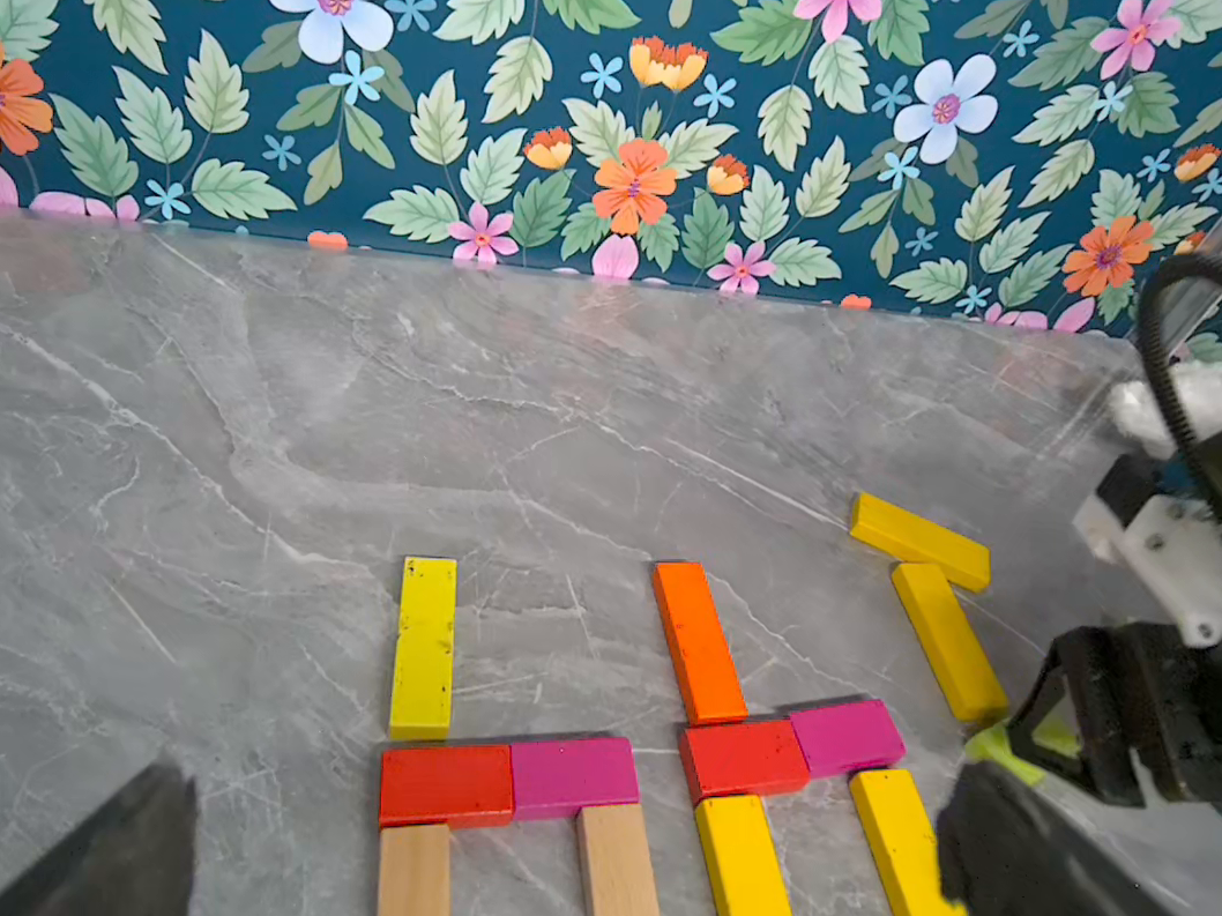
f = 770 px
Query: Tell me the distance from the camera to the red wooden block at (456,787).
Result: 35.3cm
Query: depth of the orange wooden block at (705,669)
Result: 42.4cm
